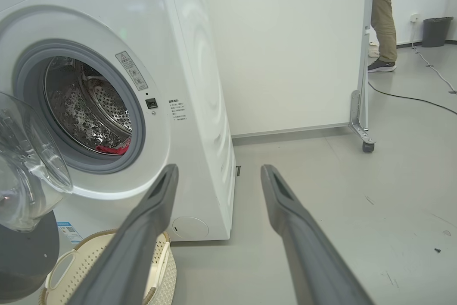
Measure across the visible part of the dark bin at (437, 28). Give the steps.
Real size ≈ 26.8 cm
Edges: (437, 17), (437, 46)
Apparent size = 46 - 17 = 29 px
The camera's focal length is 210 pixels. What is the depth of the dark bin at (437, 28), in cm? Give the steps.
Distance from the camera = focal length * real size / apparent size = 210 * 26.8 / 29 = 194.1 cm
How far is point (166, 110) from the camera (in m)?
0.440
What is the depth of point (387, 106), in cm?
122.0
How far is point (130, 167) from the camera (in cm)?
55.1
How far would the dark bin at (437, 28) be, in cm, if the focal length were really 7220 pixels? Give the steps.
Distance from the camera = focal length * real size / apparent size = 7220 * 26.8 / 29 = 6672.3 cm
